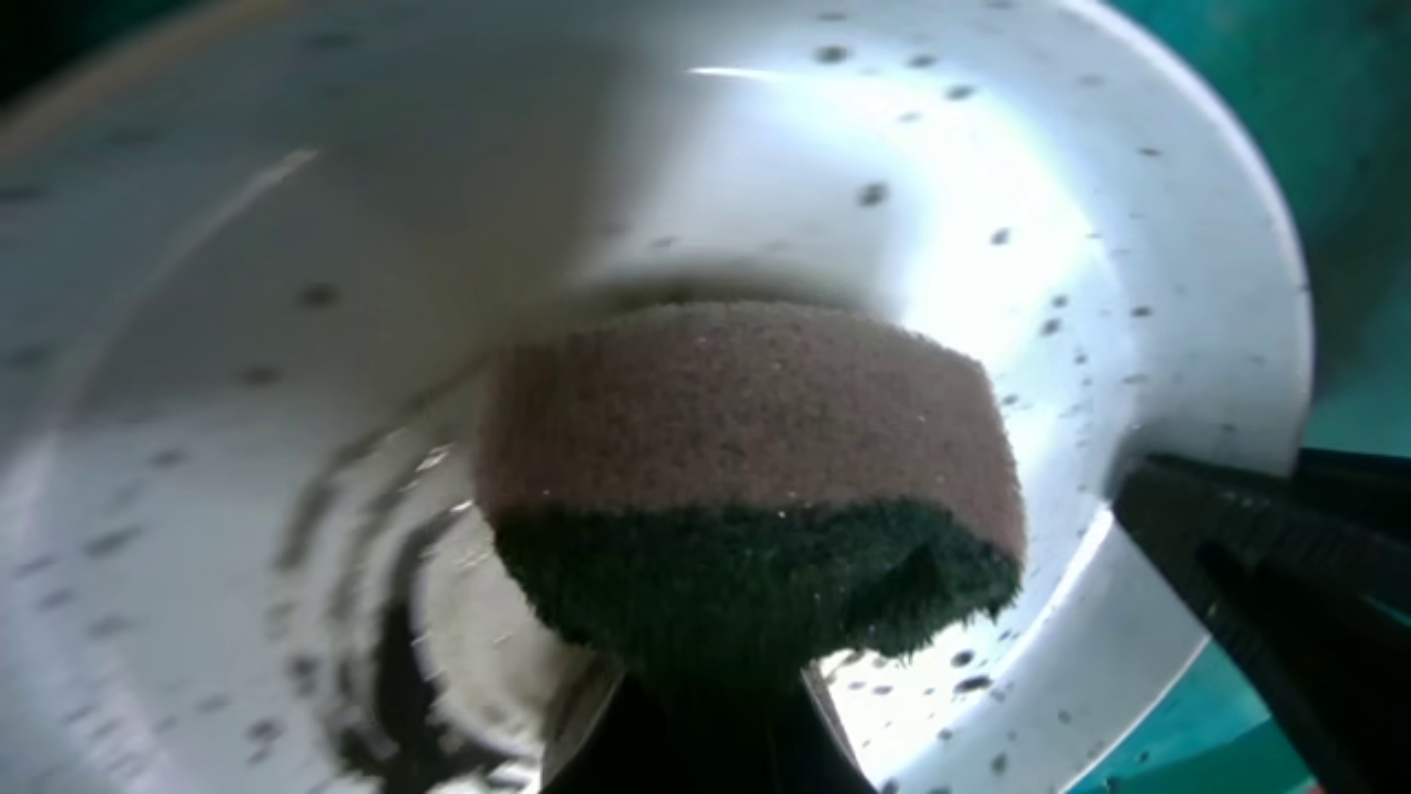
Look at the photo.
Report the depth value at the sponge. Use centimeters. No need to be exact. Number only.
6
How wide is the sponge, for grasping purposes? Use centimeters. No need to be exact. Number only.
4
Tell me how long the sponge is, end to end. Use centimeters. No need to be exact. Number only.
5
